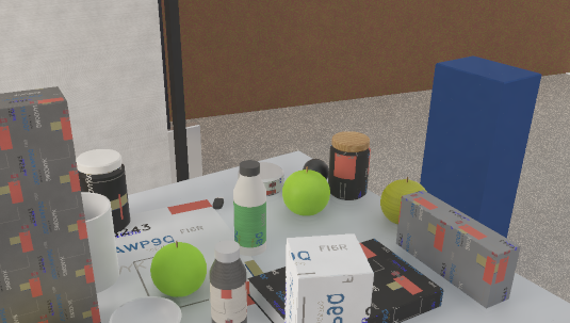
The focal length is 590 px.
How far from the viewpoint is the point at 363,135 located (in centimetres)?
106.0

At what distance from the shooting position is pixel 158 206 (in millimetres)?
1036

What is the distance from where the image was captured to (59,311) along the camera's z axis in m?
0.69

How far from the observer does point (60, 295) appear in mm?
681

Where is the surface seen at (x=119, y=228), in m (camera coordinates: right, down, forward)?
(-0.266, 0.108, 0.946)

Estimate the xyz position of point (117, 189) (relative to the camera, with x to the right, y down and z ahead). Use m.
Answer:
(-0.261, 0.044, 0.921)

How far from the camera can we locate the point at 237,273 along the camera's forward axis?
2.308ft

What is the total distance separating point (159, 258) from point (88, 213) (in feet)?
0.47

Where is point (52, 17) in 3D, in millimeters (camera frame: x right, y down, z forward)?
(-740, -456, 1898)

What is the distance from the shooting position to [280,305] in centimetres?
74.5

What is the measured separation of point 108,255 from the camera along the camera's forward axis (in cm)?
80.1

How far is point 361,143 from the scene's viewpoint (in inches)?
40.48

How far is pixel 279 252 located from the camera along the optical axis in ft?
2.98

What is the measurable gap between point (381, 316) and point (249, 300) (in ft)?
0.59
